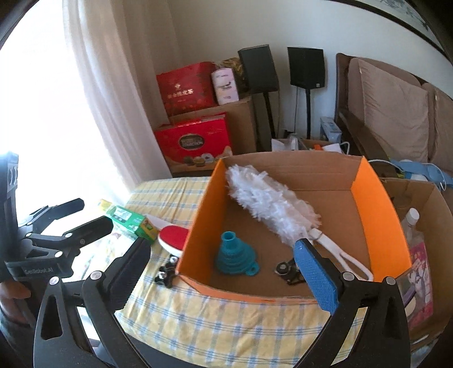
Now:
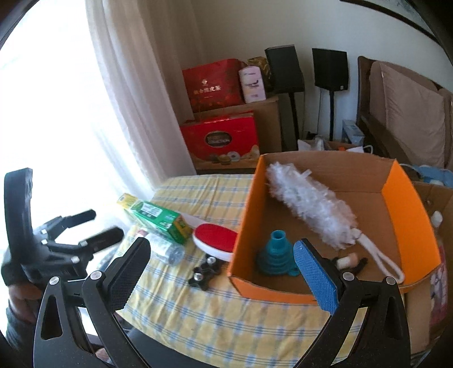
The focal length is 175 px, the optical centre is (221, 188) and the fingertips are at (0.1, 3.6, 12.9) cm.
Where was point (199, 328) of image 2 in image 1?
[164, 322]
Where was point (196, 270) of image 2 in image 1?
[160, 269]
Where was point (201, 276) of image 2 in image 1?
[165, 274]
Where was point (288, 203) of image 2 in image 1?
[243, 205]
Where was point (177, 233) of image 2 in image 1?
[144, 235]
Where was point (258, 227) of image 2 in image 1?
[217, 228]
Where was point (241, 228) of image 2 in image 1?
[191, 229]
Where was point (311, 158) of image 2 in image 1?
[271, 159]
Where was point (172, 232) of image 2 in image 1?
[140, 234]
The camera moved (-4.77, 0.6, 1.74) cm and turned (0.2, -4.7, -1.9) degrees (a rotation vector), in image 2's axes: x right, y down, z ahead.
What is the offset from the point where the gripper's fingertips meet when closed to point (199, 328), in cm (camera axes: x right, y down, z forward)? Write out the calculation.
Same point in image 1: (164, 322)
Lens distortion: too large to triangulate
Depth by eye ≈ 19.3 cm
Right of the camera ≈ -3.3 cm
Down from the camera ≈ 20.5 cm
Offset = (right, down, depth) - fingertips = (-3.3, 20.5, 19.3) - (0.1, 3.6, 12.9) = (-3.4, 16.9, 6.4) cm
Would the fingertips close on that exact spot? no
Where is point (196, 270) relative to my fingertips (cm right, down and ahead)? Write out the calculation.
Same point in image 1: (160, 269)
Lens distortion: too large to triangulate
Depth by eye ≈ 26.6 cm
Right of the camera ≈ -4.3 cm
Down from the camera ≈ 13.8 cm
Offset = (right, down, depth) - fingertips = (-4.3, 13.8, 26.6) - (0.1, 3.6, 12.9) = (-4.4, 10.2, 13.7) cm
Would the fingertips close on that exact spot? no
